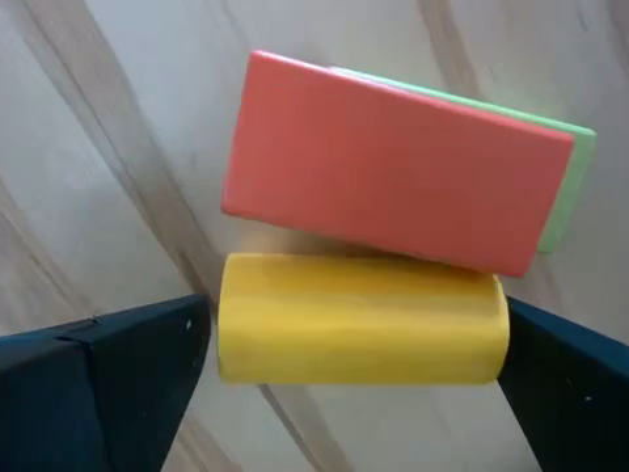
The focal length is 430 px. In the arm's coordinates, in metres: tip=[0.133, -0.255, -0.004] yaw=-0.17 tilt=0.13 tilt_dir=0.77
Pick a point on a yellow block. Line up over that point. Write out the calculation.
Yellow block: at (363, 321)
Where the gripper would land: (347, 314)
Error right in the picture ~ 0.000 m
Error up in the picture ~ 0.008 m
Picture right, in the arm's axes = (cos(yaw), sin(yaw)) = (cos(-0.17), sin(-0.17)) = (0.986, -0.169)
Picture up, in the arm's axes = (-sin(yaw), cos(yaw)) = (0.169, 0.986)
Move = error right * picture right + error up * picture up = 0.000 * (0.986, -0.169) + 0.008 * (0.169, 0.986) = (0.001, 0.008) m
Goal = tip + move = (0.133, -0.255) + (0.001, 0.008) = (0.134, -0.247) m
Distance to move = sqrt(0.001**2 + 0.008**2) = 0.008 m
Lined up before the move (within 0.02 m)? 0.008 < 0.02, so yes
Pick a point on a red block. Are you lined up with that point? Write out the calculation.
Red block: at (396, 177)
Where the gripper would land: (347, 314)
Error right in the picture ~ 0.005 m
Error up in the picture ~ 0.037 m
Picture right, in the arm's axes = (cos(yaw), sin(yaw)) = (cos(-0.17), sin(-0.17)) = (0.986, -0.169)
Picture up, in the arm's axes = (-sin(yaw), cos(yaw)) = (0.169, 0.986)
Move = error right * picture right + error up * picture up = 0.005 * (0.986, -0.169) + 0.037 * (0.169, 0.986) = (0.011, 0.036) m
Goal = tip + move = (0.133, -0.255) + (0.011, 0.036) = (0.144, -0.219) m
Distance to move = sqrt(0.011**2 + 0.036**2) = 0.038 m
Lined up (within 0.02 m)? 0.038 >= 0.02, so no
